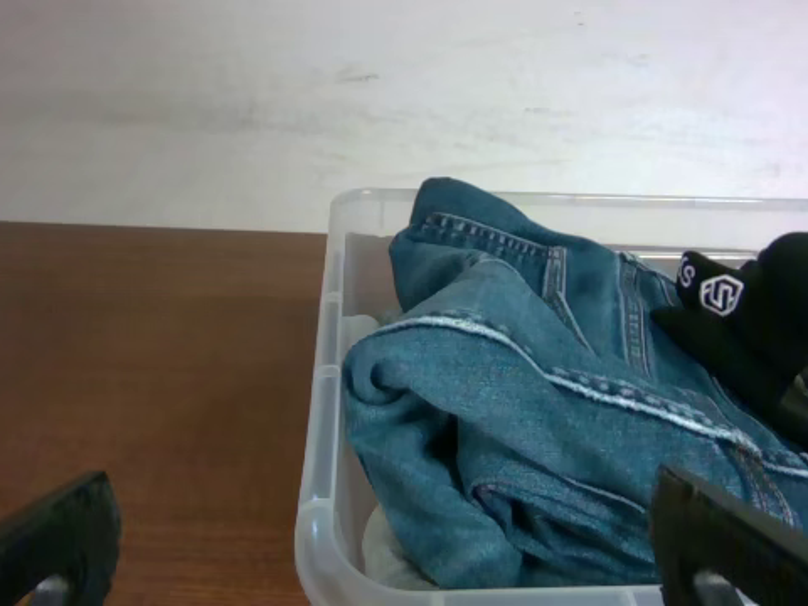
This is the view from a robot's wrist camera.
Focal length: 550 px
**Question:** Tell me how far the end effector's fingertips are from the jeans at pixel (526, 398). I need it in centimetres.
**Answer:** 9 cm.

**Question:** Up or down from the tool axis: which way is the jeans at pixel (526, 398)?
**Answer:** Down.

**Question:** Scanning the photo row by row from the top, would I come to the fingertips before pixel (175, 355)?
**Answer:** No.

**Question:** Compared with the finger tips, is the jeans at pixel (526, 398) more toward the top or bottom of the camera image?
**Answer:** Top.

